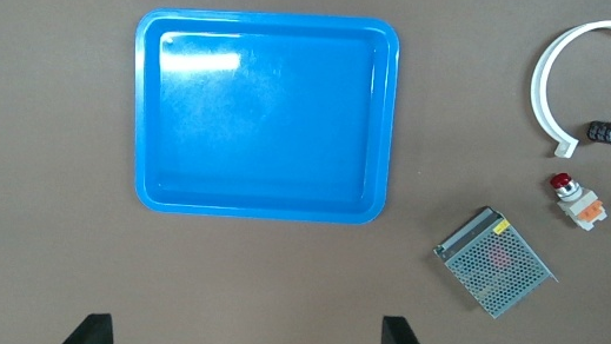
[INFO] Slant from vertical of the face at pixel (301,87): 90°
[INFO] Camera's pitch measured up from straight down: 11°
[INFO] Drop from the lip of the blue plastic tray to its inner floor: 2.9 centimeters
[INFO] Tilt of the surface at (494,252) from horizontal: 4°
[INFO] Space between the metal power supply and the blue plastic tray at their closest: 10.1 centimeters
